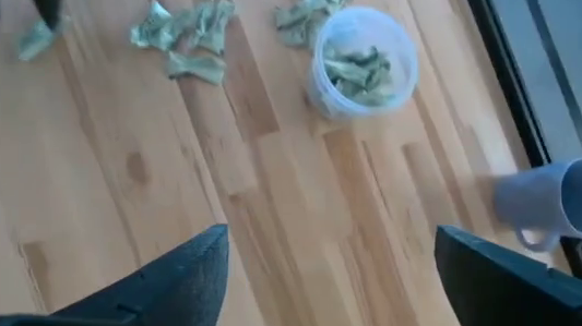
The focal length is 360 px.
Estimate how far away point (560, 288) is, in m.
0.07
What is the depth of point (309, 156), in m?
0.40
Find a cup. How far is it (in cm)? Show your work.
Position in the image: (558, 198)
Endpoints: (549, 165), (567, 236)
Size in the image = sqrt((567 - 549)**2 + (236 - 165)**2) = 73 px
Physical size ~ 7.9 cm
Depth = focal length * physical size / size in the image = 360 * 7.9 / 73 = 39.0 cm
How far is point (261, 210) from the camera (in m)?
0.38
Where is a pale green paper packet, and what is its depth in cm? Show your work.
Position in the image: (204, 67)
Endpoints: (167, 64), (224, 71)
Size in the image = sqrt((224 - 167)**2 + (71 - 64)**2) = 57 px
Physical size ~ 5.8 cm
Depth = focal length * physical size / size in the image = 360 * 5.8 / 57 = 36.6 cm
